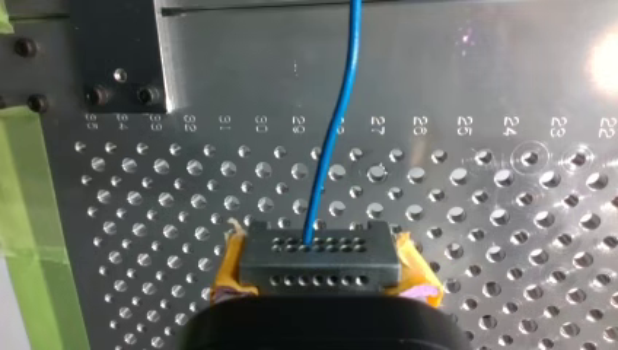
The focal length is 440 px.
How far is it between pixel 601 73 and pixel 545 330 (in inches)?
5.11

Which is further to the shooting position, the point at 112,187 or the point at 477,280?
the point at 112,187

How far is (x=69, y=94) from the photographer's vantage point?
24.5 centimetres

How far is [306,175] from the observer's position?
23.1cm

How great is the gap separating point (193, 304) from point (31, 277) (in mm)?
116

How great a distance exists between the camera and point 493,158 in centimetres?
20.8

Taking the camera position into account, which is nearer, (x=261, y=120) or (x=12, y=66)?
(x=261, y=120)

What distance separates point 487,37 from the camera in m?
0.192

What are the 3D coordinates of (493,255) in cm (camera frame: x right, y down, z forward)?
(9.2, 3.5, 22.3)

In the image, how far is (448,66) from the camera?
7.85 inches

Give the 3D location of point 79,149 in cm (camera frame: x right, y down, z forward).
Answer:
(-13.5, -2.2, 25.7)

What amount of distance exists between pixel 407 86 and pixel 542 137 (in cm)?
6.5

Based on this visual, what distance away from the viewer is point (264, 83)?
0.721 feet

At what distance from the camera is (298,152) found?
0.747ft

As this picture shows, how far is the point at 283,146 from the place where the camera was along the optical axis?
22.8cm

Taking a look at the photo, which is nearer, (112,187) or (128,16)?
(128,16)

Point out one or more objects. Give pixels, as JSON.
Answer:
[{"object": "black block", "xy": [321, 261]}]

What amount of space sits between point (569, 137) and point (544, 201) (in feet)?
0.104
